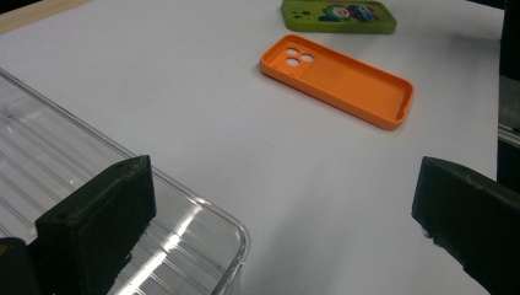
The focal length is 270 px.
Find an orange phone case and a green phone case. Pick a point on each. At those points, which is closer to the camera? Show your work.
Orange phone case: at (342, 79), depth ≈ 28.7 cm
Green phone case: at (337, 15), depth ≈ 35.8 cm
Compare the depths: 28.7 < 35.8
Closer to the camera: orange phone case
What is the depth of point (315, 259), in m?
0.168
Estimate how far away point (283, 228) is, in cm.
17.9
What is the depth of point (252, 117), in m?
0.242
